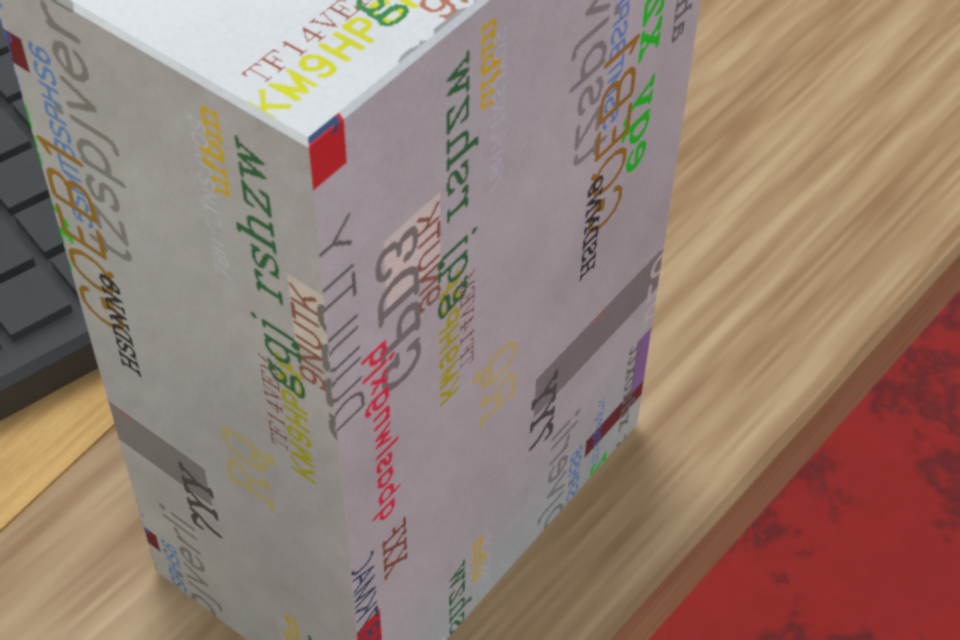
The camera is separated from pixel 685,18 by 28 cm.
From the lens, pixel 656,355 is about 40 cm away.
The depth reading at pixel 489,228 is 26 cm.
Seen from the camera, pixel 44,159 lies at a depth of 25 cm.
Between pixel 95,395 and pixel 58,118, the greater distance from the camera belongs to pixel 95,395.
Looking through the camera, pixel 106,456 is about 37 cm away.
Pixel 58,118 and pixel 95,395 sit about 15 cm from each other.
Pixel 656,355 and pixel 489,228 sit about 15 cm from each other.
